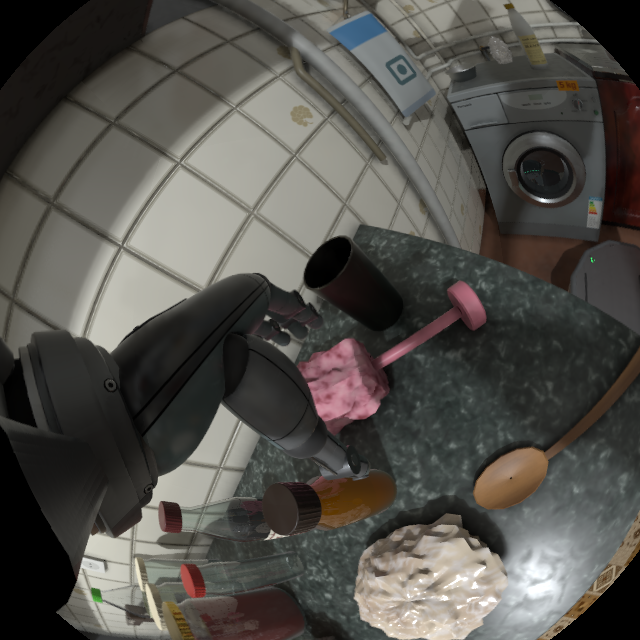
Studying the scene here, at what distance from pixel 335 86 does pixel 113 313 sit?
64.7 cm

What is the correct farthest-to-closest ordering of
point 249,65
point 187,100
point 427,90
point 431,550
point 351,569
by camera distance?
point 427,90
point 249,65
point 187,100
point 351,569
point 431,550

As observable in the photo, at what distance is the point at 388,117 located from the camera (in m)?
0.513

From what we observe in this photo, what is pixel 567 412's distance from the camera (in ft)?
0.413

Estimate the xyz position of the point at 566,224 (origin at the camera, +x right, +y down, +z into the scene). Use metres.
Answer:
(1.218, -0.472, 0.643)

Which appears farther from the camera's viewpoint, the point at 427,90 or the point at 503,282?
the point at 427,90

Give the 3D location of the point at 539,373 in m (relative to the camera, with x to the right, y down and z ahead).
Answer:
(0.225, 0.055, 0.165)

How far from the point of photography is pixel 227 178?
1.033ft

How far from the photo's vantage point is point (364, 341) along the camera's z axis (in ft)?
1.161

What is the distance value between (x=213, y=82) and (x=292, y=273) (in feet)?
1.355

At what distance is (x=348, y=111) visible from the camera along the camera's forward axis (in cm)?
42.6

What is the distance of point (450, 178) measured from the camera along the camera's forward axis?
0.791 metres

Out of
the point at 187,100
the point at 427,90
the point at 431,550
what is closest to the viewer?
the point at 431,550

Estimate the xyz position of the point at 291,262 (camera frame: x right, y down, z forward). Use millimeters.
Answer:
(-51, -103, 416)

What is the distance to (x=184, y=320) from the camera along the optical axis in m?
0.073

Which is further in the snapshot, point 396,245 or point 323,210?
point 323,210

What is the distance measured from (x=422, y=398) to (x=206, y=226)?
1.250 ft

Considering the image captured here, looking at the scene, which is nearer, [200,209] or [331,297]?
[331,297]

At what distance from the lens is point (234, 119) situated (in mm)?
290

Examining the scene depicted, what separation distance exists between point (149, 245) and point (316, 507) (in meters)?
0.368

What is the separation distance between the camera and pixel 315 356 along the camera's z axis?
0.310 metres

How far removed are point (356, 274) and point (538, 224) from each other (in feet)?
4.209

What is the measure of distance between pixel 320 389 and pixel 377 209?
0.469 m
